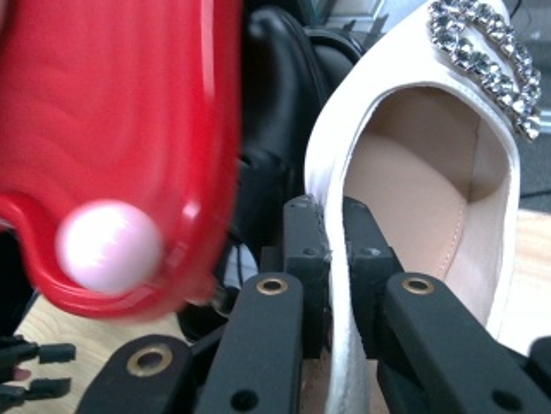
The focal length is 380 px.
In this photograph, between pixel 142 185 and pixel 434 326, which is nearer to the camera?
pixel 434 326

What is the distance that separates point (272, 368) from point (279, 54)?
0.285m

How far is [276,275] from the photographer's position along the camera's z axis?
3.00 inches

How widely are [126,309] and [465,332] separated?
0.460 feet

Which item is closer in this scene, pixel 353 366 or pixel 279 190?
pixel 353 366

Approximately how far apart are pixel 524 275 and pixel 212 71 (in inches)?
15.40

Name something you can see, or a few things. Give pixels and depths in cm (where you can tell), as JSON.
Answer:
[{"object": "rhinestone buckle", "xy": [486, 59], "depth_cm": 10.7}, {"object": "white high-heeled shoe", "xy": [445, 199]}]

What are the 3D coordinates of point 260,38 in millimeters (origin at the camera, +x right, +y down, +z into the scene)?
(-11, -136, 303)

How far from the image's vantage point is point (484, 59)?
107 mm

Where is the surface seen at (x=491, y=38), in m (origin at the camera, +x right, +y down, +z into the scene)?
(0.064, -0.050, 0.108)

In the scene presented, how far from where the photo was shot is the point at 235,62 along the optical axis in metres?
0.150

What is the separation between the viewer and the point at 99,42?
186 millimetres

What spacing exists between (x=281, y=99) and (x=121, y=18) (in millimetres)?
141

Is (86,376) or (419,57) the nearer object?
(419,57)

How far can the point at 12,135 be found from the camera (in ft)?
0.738

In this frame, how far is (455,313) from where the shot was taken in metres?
0.062

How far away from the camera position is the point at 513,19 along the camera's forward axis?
4.408 feet

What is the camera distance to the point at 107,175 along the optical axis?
188 mm
